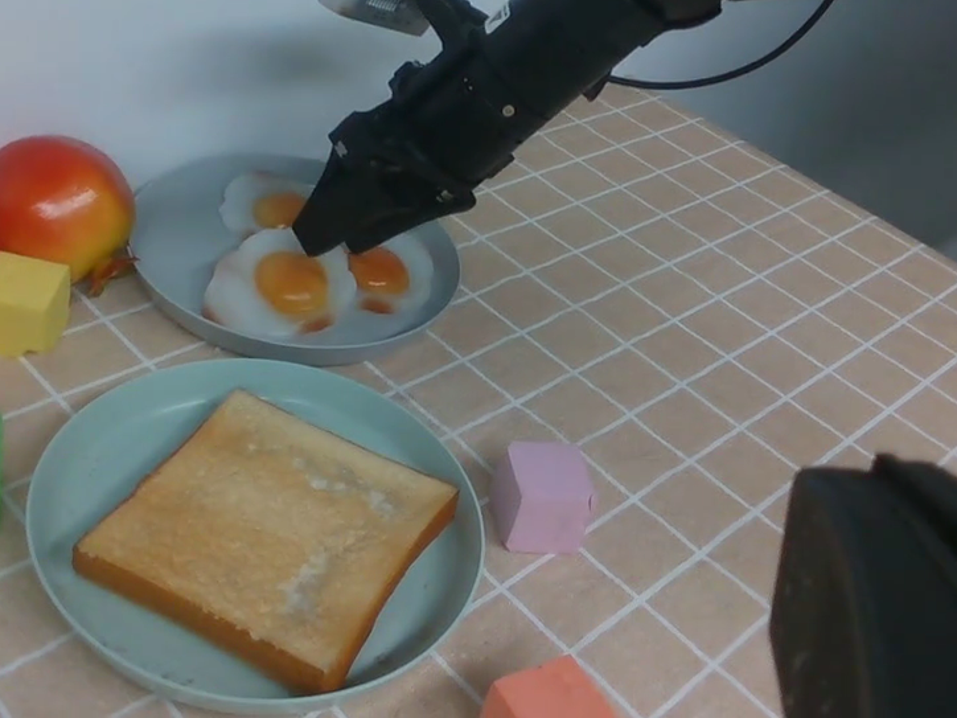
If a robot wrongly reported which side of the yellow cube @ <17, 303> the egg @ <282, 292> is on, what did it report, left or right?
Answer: Left
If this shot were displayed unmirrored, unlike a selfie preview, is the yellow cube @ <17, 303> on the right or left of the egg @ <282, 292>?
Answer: Left
